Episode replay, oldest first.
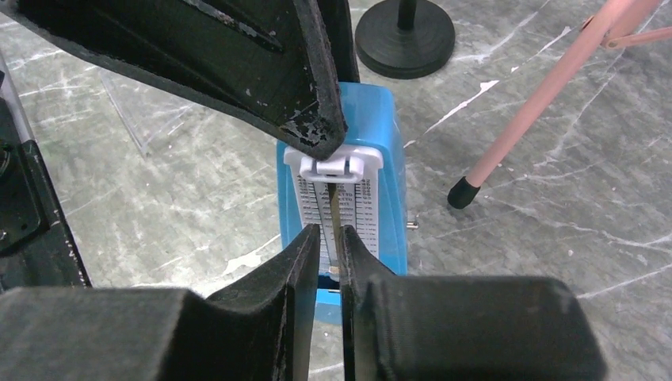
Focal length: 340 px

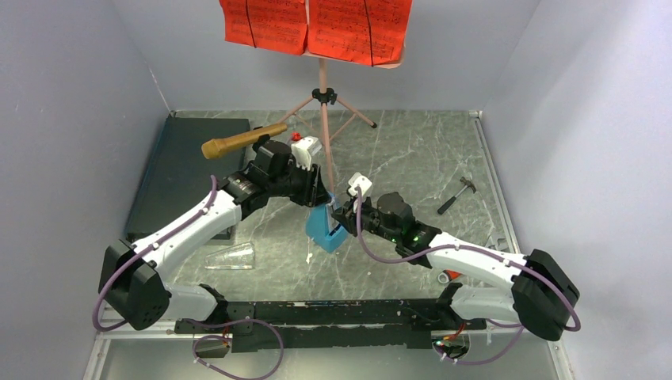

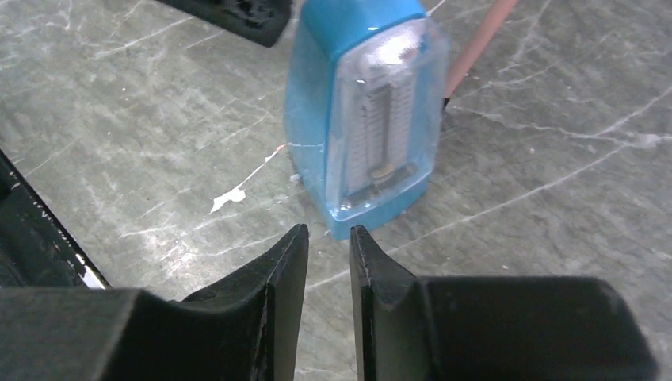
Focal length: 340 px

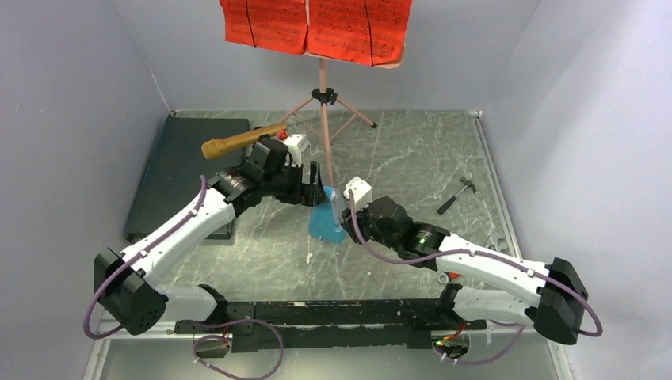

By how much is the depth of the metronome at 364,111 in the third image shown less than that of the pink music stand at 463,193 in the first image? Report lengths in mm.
153
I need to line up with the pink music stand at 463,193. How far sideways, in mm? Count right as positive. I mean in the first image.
107
